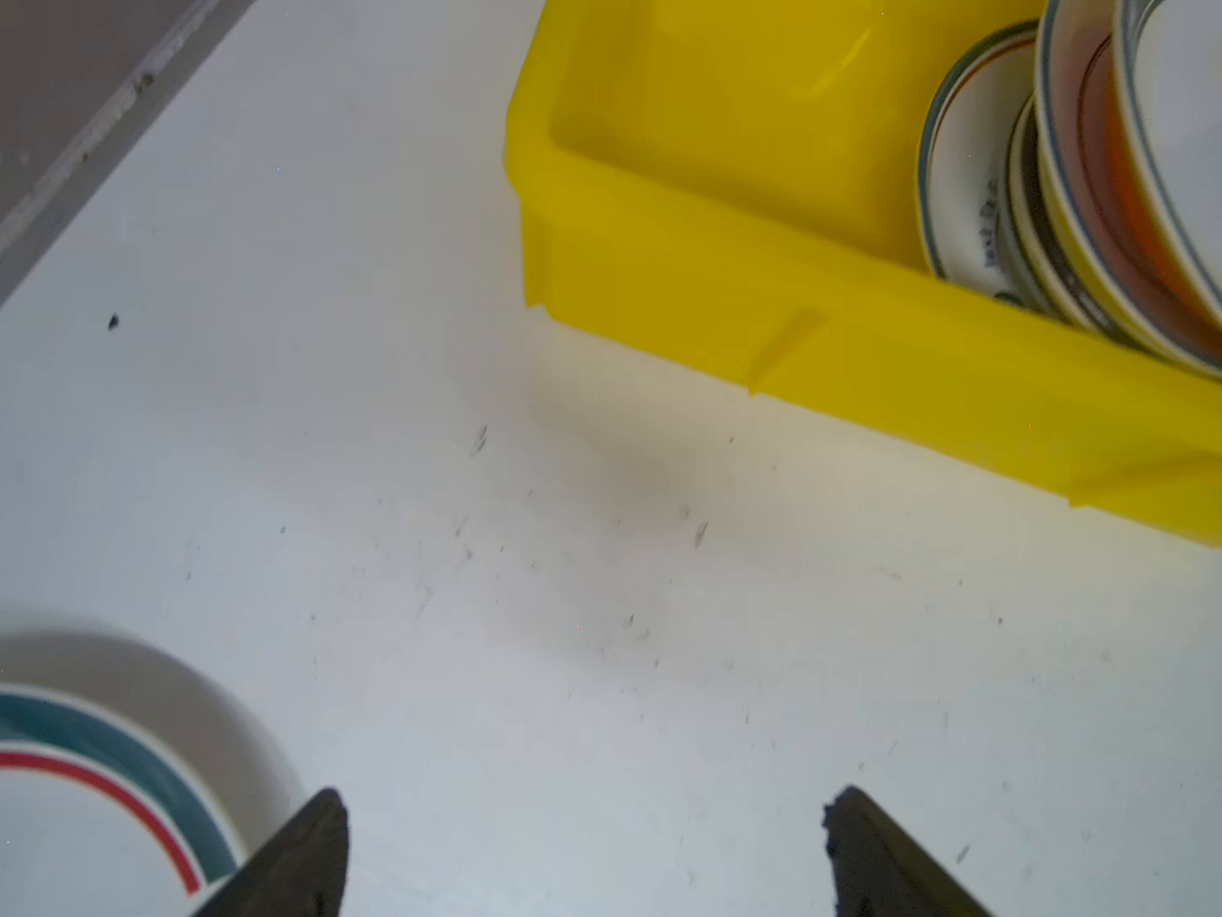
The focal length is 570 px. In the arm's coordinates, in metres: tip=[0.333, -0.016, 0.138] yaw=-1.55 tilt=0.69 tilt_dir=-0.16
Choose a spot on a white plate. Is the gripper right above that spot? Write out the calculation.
White plate: at (7, 839)
Spot straight below the gripper: (530, 710)
Gap right in the picture ≈ -0.166 m
Gap up in the picture ≈ -0.031 m
Picture right, in the arm's axes = (cos(yaw), sin(yaw)) = (cos(-1.55), sin(-1.55)) = (0.021, -1.000)
Picture up, in the arm's axes = (-sin(yaw), cos(yaw)) = (1.000, 0.021)
Move = gap right × picture right + gap up × picture up = -0.166 × (0.021, -1.000) + (-0.031) × (1.000, 0.021) = (-0.034, 0.165) m
Target = tip + move = (0.333, -0.016) + (-0.034, 0.165) = (0.299, 0.149) m
Length of the move = √((-0.034)² + 0.165²) = 0.168 m
Lined up (within 0.02 m)? 0.168 ≥ 0.02, so no
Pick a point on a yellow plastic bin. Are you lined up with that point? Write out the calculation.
Yellow plastic bin: at (714, 152)
Spot straight below the gripper: (530, 710)
Gap right in the picture ≈ 0.084 m
Gap up in the picture ≈ 0.233 m
Picture right, in the arm's axes = (cos(yaw), sin(yaw)) = (cos(-1.55), sin(-1.55)) = (0.021, -1.000)
Picture up, in the arm's axes = (-sin(yaw), cos(yaw)) = (1.000, 0.021)
Move = gap right × picture right + gap up × picture up = 0.084 × (0.021, -1.000) + 0.233 × (1.000, 0.021) = (0.235, -0.079) m
Target = tip + move = (0.333, -0.016) + (0.235, -0.079) = (0.568, -0.095) m
Length of the move = √(0.235² + (-0.079)²) = 0.248 m
Lined up (within 0.02 m)? 0.248 ≥ 0.02, so no
